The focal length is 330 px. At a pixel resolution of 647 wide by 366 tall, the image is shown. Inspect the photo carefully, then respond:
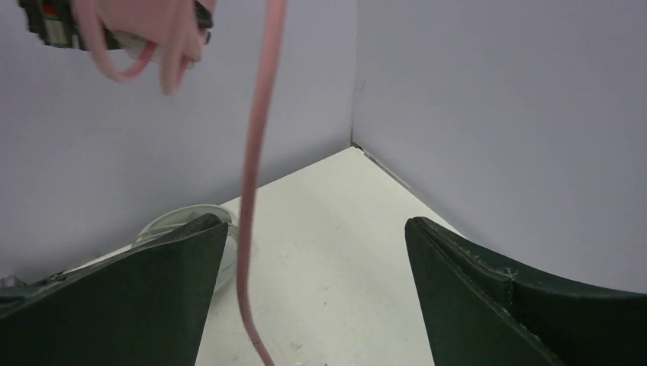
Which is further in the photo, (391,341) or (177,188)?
(177,188)

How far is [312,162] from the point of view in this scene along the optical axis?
2.776 feet

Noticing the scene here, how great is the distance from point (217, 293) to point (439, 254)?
523 millimetres

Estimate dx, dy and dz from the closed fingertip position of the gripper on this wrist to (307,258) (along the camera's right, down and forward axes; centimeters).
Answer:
(-2.1, 12.2, 45.9)

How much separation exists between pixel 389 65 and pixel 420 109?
0.350 ft

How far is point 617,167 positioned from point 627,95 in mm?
86

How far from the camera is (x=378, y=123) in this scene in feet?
2.47

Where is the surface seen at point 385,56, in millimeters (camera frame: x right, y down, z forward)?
(126, -246, 645)

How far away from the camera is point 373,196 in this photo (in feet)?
2.37

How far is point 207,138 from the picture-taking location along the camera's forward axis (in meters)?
0.64

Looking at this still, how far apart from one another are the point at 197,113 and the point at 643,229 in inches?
26.45

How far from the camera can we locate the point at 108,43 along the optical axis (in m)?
0.20

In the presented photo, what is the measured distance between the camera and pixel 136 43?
0.643 feet

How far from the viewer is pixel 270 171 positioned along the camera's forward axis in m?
0.78

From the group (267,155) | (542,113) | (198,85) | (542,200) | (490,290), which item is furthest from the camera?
(267,155)

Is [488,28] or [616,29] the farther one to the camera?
[488,28]

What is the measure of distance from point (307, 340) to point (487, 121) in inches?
17.22

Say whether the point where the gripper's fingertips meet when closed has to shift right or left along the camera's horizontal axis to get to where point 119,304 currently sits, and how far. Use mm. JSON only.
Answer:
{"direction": "left", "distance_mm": 41}

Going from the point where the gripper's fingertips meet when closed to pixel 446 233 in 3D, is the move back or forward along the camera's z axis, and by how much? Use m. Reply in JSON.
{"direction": "back", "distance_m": 0.034}

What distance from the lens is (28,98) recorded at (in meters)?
0.45

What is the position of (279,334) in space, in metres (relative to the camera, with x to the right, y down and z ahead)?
(-0.064, 0.234, 0.508)

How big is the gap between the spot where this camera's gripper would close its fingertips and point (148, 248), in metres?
0.07

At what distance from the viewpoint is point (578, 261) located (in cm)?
47.7

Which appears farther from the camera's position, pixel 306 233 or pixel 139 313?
pixel 306 233

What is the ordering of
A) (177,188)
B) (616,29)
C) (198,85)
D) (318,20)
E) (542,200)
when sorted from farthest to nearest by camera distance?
(177,188) → (318,20) → (198,85) → (542,200) → (616,29)

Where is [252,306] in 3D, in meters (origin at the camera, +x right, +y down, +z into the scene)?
(-0.112, 0.203, 0.541)

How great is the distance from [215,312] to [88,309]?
1.720 ft
